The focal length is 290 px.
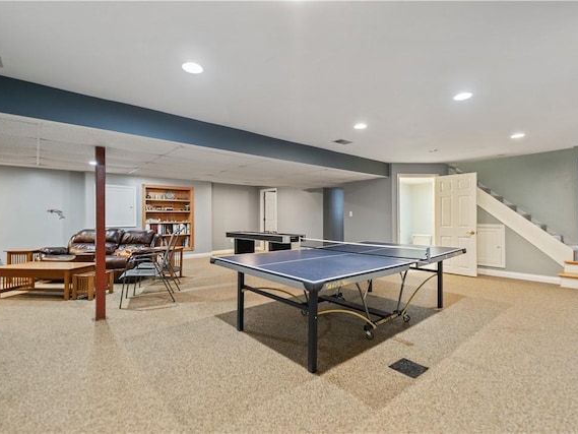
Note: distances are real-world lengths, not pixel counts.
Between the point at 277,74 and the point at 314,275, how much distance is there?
1.72 m

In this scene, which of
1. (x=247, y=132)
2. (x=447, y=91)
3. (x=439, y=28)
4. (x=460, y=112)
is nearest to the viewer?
(x=439, y=28)

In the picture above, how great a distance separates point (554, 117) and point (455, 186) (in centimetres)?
245

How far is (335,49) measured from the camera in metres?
2.09

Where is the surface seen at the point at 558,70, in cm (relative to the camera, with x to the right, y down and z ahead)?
(224, -122, 236)

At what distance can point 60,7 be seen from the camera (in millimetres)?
1714

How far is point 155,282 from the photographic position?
5.27 meters

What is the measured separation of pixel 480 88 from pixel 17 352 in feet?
15.8

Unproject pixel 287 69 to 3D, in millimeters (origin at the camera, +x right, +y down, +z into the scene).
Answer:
(-6, -1220, 2399)

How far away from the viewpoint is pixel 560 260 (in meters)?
5.02

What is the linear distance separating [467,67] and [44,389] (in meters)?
3.92

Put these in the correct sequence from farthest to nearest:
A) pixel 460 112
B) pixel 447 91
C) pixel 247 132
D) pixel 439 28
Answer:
pixel 247 132
pixel 460 112
pixel 447 91
pixel 439 28

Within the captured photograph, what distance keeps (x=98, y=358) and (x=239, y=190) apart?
7516 millimetres

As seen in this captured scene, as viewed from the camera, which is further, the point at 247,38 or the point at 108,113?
the point at 108,113

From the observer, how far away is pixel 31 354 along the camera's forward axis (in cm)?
252

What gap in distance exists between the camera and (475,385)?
1977mm

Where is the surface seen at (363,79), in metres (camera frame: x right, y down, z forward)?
(0.66, -1.22, 2.55)

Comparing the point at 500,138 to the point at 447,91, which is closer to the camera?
the point at 447,91

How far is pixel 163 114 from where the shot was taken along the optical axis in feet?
11.4

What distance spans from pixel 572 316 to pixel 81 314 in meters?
5.86

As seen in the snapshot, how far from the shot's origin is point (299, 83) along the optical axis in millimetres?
2655

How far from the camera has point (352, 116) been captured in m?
3.50
